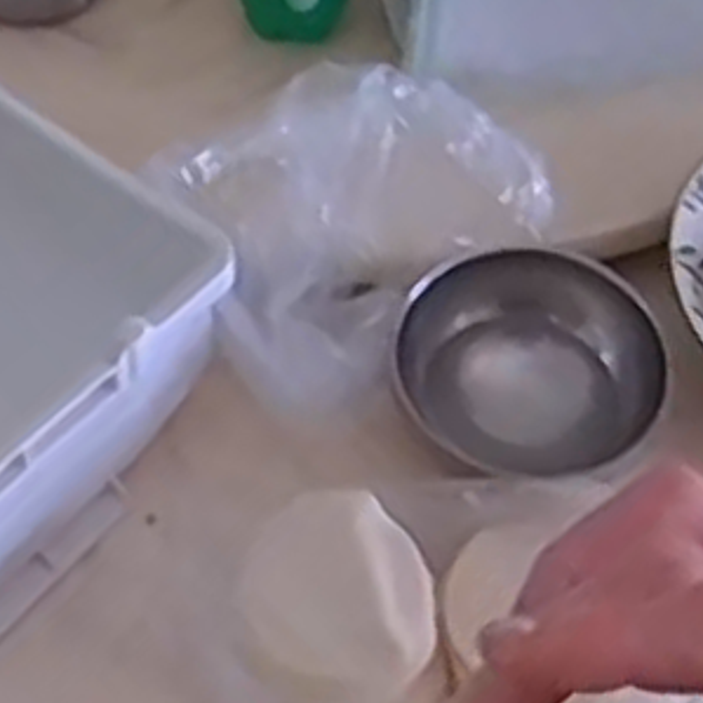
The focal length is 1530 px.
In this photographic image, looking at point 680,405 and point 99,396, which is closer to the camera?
point 99,396

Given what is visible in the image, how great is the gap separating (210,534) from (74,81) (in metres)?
0.24

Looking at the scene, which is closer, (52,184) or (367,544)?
(367,544)

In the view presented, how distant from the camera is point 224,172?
27.32 inches

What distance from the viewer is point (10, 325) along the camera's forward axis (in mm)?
734

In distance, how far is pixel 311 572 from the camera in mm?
620

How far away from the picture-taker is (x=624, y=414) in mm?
706

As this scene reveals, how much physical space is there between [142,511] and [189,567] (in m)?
0.04

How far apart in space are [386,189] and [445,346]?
0.08 meters

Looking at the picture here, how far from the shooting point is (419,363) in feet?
2.24

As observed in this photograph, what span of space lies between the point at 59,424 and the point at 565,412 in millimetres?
230

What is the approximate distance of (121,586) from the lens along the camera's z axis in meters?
0.66

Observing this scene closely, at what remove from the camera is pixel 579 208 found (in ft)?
2.55

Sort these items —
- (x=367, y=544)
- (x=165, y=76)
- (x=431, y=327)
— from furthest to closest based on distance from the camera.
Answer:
(x=165, y=76) > (x=431, y=327) > (x=367, y=544)

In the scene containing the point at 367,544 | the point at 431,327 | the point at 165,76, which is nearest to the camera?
the point at 367,544

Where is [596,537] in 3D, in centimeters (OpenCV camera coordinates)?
(4.8, 3.6, 30.5)

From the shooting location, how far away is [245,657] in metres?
0.62

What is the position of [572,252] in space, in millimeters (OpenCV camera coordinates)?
(103, -46, 709)

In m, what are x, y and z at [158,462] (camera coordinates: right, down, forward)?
(-0.087, 0.049, 0.709)

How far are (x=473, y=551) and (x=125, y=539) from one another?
0.15m

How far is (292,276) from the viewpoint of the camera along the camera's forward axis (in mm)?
698

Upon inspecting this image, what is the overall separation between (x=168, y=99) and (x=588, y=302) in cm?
23.5

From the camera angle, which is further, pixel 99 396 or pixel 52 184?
pixel 52 184
